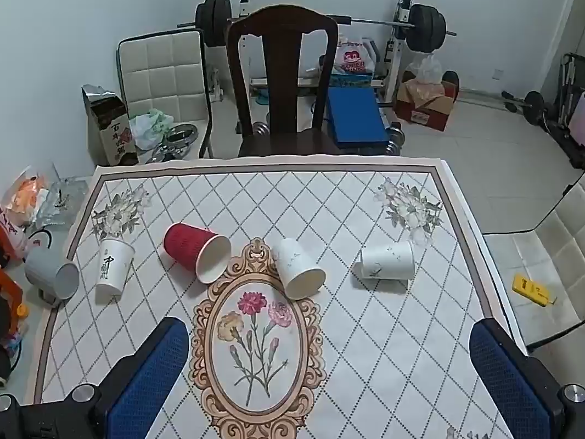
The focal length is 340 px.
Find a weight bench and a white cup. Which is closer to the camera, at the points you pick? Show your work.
Weight bench: at (357, 116), depth ≈ 184.9 cm
White cup: at (297, 266), depth ≈ 53.8 cm
Depths: 53.8 < 184.9
Answer: white cup
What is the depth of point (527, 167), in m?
2.119
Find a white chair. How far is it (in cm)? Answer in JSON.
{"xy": [579, 252], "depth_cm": 90.8}
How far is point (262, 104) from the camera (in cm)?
229.1
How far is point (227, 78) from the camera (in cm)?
227.0
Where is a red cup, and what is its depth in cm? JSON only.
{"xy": [196, 252], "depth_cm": 52.3}
